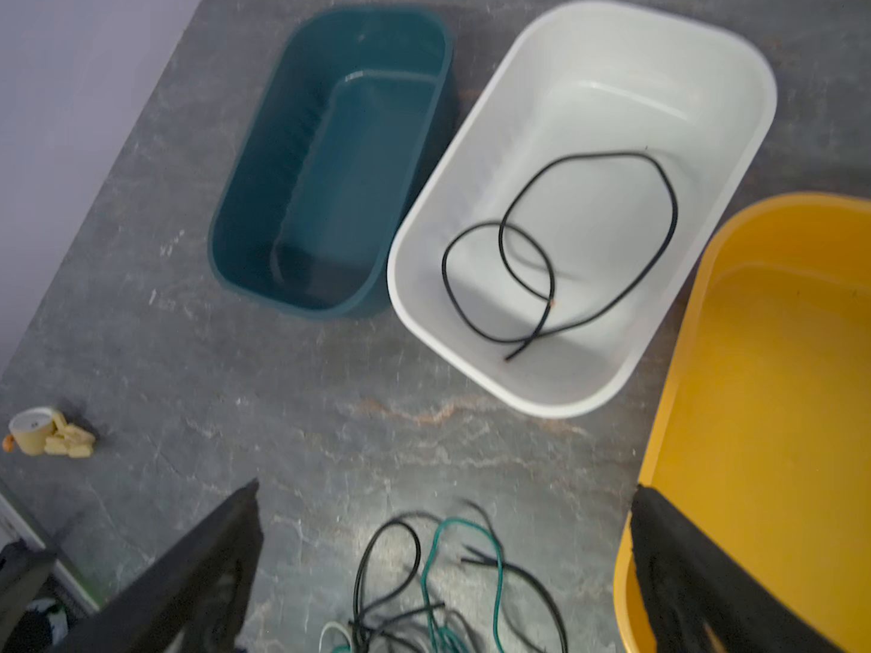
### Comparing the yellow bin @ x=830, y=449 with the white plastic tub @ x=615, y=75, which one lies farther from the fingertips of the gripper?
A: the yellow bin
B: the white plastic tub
B

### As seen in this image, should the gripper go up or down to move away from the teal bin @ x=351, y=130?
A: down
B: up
A

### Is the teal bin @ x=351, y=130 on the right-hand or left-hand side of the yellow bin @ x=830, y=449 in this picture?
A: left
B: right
A

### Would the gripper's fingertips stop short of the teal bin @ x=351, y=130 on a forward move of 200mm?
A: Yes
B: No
A

